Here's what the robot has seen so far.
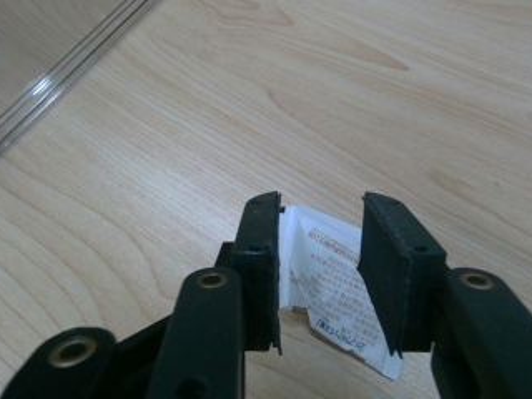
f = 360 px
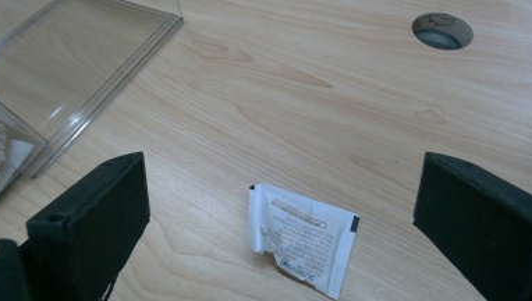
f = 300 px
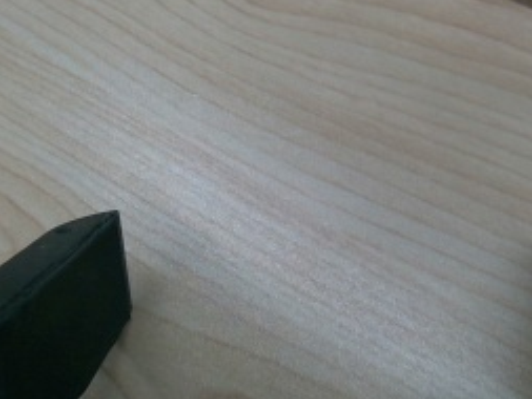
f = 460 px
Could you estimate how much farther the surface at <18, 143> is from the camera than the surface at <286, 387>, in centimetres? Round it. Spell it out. three centimetres
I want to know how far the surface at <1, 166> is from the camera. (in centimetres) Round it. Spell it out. twelve centimetres
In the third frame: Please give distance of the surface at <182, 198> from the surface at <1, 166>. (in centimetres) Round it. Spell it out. five centimetres
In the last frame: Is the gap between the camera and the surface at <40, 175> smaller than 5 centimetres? no
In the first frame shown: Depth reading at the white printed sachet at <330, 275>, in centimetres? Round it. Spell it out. fourteen centimetres
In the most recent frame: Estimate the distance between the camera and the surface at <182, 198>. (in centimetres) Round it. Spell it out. eleven centimetres
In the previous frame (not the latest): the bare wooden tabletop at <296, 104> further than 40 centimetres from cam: no
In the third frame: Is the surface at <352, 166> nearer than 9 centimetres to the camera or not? no
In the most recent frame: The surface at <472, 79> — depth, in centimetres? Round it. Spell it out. twelve centimetres
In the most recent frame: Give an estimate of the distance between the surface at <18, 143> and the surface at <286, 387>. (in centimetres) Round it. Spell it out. nine centimetres
